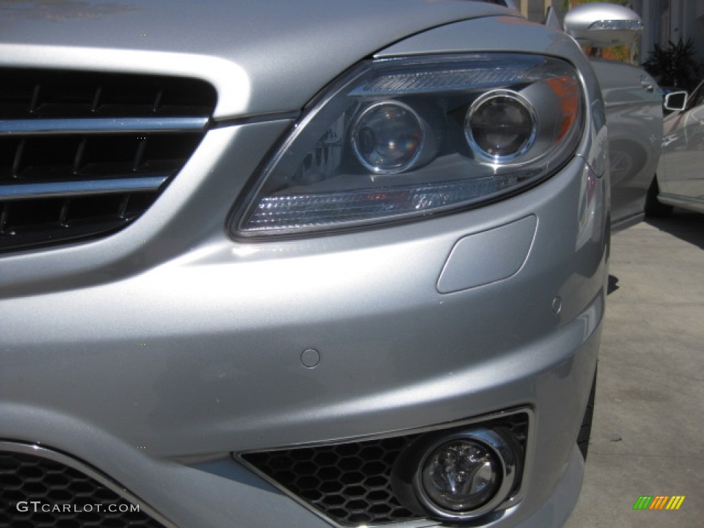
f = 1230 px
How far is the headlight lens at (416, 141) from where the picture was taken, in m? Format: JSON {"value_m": 1.399}
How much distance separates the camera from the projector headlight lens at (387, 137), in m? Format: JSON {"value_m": 1.393}
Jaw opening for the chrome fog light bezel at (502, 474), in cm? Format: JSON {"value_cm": 11.8}
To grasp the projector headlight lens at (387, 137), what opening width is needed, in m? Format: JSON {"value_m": 0.085}
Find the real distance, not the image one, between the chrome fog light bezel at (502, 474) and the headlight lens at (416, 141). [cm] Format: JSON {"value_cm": 38.9}
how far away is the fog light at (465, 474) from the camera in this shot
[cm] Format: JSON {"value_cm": 138.2}
